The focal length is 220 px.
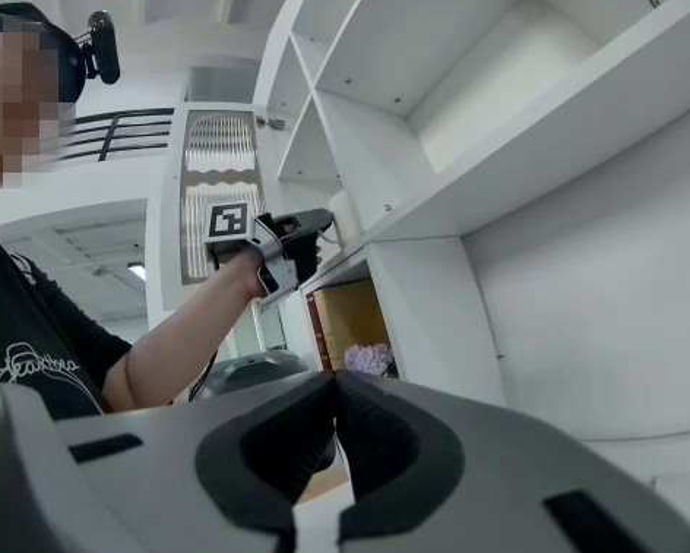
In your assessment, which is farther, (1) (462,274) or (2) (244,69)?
(2) (244,69)

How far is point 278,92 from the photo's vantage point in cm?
56.7

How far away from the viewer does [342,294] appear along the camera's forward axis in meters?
0.436

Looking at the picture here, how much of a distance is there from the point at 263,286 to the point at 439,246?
0.277 metres

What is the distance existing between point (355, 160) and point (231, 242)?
219 mm

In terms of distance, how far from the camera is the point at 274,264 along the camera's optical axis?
284 millimetres

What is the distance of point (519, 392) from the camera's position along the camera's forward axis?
1.036 ft

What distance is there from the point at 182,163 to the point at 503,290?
0.772m

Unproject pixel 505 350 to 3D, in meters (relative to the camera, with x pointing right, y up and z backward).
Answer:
(0.288, -0.135, -0.343)

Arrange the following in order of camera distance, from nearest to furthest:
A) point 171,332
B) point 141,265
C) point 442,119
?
point 171,332 → point 442,119 → point 141,265

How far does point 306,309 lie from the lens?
50.0 centimetres

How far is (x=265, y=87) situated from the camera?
1.450 m

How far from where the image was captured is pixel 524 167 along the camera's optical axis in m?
0.162

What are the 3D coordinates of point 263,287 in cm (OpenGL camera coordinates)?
(-10.9, -1.5, -28.6)

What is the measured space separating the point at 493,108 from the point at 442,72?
0.474 ft

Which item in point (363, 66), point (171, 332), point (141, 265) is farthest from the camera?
point (141, 265)

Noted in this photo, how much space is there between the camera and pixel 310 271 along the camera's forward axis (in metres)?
0.351

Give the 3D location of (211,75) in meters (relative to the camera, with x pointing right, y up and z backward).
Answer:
(-1.915, 2.891, -2.154)

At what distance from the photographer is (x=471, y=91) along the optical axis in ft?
1.005

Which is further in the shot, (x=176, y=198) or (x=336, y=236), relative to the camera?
(x=176, y=198)

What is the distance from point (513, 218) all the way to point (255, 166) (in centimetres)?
61.5

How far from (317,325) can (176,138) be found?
63.3 cm

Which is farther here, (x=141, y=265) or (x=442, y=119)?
(x=141, y=265)
